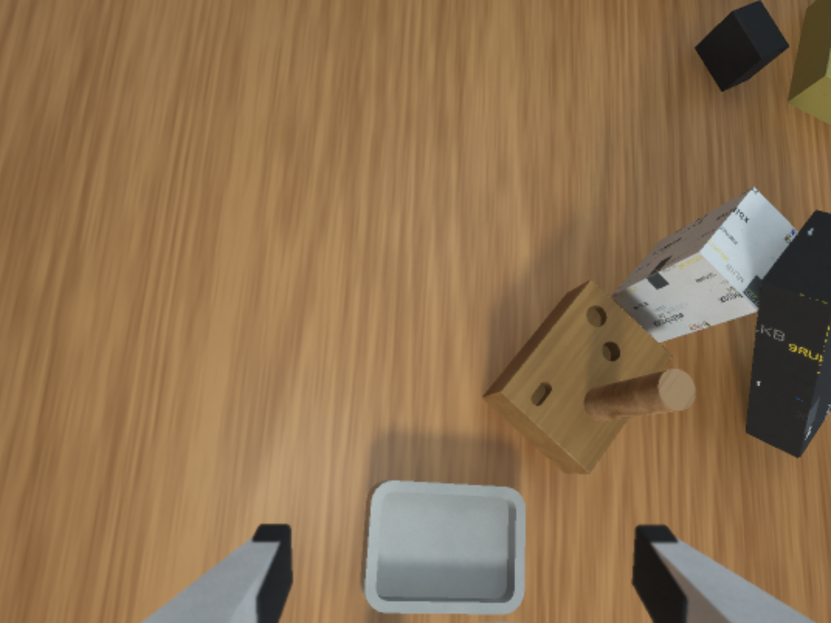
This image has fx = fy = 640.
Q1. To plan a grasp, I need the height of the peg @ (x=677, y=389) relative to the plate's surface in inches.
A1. about 2.6 in

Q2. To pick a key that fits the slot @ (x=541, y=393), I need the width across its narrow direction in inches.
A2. about 0.3 in

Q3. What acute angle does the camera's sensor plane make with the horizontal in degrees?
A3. about 19°

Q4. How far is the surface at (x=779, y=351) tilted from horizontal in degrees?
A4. about 90°

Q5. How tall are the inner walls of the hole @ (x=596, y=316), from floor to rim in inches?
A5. about 0.2 in

